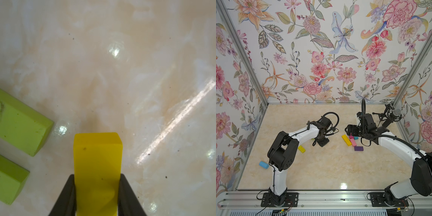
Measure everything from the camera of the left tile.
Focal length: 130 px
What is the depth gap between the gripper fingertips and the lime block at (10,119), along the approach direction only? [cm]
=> 2.7cm forward.
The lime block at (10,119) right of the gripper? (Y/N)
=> N.
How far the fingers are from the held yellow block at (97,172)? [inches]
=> About 0.9in from the held yellow block at (97,172).
